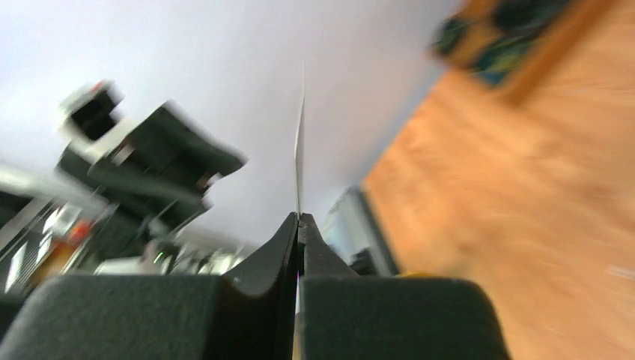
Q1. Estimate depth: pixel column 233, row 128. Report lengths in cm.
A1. Pixel column 233, row 128 sits about 72.1 centimetres away.

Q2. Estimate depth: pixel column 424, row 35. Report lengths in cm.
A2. Pixel column 424, row 35 sits about 67.3 centimetres away.

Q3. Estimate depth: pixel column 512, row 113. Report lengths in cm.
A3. Pixel column 512, row 113 sits about 46.6 centimetres away.

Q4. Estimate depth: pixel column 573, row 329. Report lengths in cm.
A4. Pixel column 573, row 329 sits about 31.2 centimetres away.

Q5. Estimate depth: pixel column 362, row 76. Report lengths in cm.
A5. Pixel column 362, row 76 sits about 70.2 centimetres away.

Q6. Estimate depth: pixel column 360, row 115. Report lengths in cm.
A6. Pixel column 360, row 115 sits about 74.6 centimetres away.

